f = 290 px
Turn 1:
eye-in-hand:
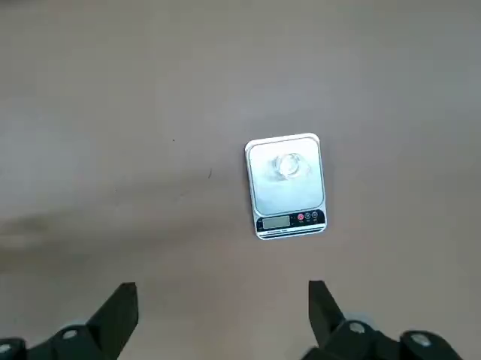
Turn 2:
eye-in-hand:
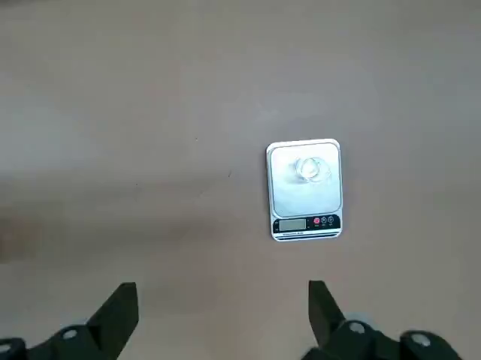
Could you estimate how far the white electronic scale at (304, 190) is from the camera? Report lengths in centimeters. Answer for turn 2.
~57.7 cm.
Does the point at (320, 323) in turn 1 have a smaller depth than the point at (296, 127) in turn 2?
Yes.
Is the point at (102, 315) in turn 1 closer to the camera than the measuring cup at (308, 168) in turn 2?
Yes.
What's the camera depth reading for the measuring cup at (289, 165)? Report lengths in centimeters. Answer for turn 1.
~56.0 cm.
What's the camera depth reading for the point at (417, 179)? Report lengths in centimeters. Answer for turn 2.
~61.0 cm.
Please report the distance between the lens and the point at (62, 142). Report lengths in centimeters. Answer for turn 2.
~58.6 cm.
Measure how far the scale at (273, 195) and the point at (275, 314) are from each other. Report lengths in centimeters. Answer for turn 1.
~27.1 cm.
